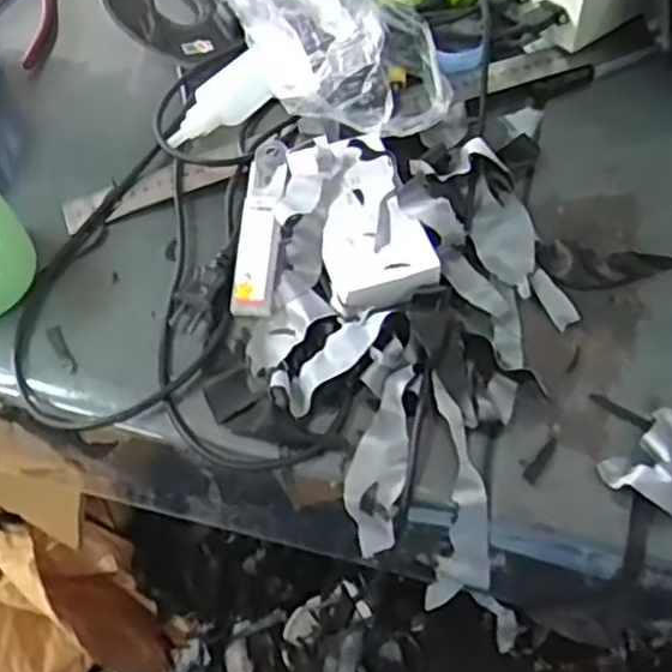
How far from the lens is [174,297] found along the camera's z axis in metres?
0.50

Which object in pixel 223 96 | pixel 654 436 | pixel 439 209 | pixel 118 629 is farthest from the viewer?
pixel 118 629

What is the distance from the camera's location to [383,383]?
47.7 cm

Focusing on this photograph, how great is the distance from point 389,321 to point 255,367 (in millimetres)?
87

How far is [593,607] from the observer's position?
50.5 centimetres

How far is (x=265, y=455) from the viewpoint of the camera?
1.528ft

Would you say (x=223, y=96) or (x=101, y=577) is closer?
(x=223, y=96)

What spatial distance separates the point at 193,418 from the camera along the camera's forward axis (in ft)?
1.56

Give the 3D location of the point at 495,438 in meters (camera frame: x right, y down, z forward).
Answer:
(0.093, 0.060, 0.477)

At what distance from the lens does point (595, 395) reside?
0.49 metres

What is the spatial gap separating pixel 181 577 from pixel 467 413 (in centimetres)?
68.8

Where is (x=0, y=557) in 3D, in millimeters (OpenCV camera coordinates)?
(-375, 247, 884)

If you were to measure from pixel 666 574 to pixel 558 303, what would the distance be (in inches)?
6.56

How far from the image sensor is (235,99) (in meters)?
0.56

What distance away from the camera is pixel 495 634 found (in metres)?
0.62

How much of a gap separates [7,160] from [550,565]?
0.53 m

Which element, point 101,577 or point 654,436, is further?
point 101,577

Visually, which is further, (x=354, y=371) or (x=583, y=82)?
(x=583, y=82)

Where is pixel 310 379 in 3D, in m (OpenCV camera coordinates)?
(-0.016, 0.026, 0.475)

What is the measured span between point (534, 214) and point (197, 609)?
731 mm

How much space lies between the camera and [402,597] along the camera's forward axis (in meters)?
0.63

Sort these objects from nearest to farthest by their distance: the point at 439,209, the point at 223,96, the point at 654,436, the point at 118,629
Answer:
the point at 654,436, the point at 439,209, the point at 223,96, the point at 118,629

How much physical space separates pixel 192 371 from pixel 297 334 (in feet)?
0.22
